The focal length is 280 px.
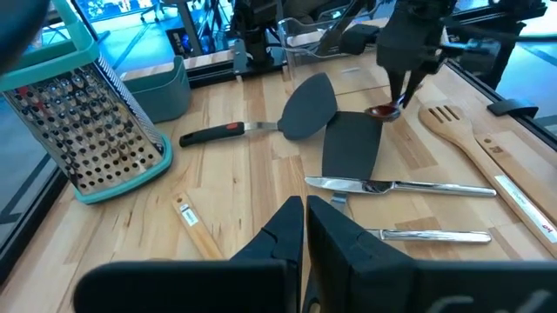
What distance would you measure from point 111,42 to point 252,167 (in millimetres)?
4453

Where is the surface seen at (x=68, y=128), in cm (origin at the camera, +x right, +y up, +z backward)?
(-27.0, 4.0, -35.5)

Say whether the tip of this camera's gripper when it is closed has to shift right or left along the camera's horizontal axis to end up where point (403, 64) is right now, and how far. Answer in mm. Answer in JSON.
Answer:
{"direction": "right", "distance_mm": 126}

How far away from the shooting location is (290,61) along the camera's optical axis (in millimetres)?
580

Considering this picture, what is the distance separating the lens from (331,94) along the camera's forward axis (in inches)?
17.02

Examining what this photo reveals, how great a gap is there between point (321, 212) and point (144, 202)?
397mm

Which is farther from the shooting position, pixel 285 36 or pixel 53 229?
pixel 285 36

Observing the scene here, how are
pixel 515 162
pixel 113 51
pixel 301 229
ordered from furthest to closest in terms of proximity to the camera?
pixel 113 51
pixel 515 162
pixel 301 229

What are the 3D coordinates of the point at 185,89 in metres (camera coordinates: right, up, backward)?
(-0.194, 0.142, -0.576)

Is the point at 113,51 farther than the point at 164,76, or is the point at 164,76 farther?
the point at 113,51

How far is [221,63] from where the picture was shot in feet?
2.25

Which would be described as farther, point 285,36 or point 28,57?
point 285,36

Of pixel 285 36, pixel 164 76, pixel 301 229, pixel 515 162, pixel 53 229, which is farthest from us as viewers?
pixel 164 76

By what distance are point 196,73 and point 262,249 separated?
0.69 meters

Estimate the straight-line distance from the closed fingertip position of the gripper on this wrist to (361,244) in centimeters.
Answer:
4.4

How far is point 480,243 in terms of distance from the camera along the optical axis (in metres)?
0.29

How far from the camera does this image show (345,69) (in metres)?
0.60

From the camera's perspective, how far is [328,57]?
631 millimetres

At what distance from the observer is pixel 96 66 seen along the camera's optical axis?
0.34 meters

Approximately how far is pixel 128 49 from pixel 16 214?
2.48m

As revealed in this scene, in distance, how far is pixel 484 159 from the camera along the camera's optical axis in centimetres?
35.8

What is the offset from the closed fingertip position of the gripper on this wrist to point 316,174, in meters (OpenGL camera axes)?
(0.041, -0.002, -0.290)

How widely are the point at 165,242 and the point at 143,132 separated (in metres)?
0.16

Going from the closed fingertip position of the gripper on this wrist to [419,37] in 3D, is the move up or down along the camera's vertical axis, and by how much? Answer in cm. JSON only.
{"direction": "up", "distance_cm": 14.9}

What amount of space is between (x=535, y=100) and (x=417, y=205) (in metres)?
1.93

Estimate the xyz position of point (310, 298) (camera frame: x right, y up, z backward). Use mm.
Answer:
(28, -131, -264)

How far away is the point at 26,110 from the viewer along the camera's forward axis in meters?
0.33
